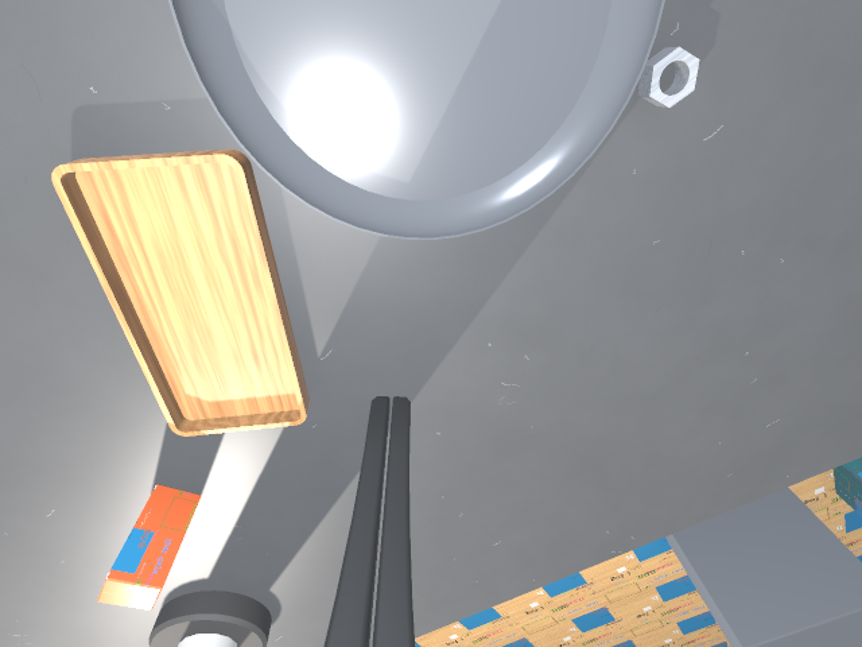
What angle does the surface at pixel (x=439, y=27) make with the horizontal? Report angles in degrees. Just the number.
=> 0
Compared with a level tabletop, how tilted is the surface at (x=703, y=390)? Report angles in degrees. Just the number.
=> 0
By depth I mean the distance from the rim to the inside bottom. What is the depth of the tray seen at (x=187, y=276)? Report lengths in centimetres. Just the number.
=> 1.0
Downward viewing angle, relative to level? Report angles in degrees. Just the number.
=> 59
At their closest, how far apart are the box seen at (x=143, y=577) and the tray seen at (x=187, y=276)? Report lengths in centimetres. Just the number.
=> 6.2
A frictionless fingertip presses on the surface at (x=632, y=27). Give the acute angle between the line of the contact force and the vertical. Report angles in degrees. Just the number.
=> 39
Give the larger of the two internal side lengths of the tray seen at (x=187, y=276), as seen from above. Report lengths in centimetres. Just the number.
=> 14.1
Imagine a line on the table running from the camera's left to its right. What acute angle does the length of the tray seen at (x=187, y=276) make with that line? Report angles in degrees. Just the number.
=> 87
